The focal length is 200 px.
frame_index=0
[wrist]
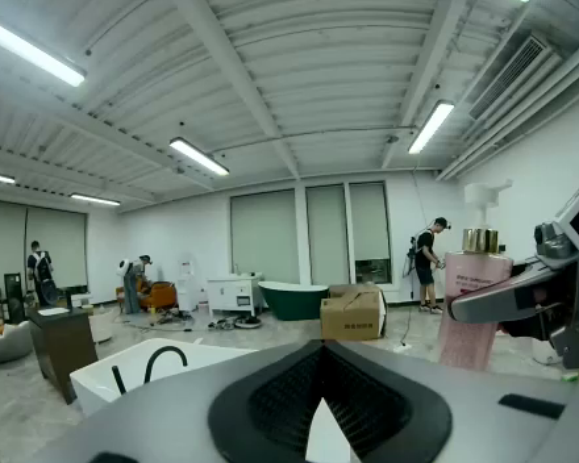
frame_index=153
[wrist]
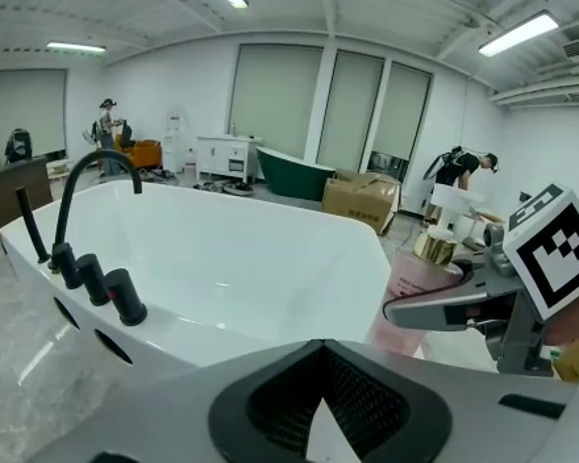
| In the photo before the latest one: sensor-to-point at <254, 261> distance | 4.37 metres |
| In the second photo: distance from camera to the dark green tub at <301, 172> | 2.98 metres |
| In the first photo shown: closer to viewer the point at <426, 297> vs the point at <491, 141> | the point at <491, 141> |
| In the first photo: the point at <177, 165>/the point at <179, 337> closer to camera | the point at <179, 337> |
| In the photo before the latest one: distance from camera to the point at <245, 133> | 2.78 metres |
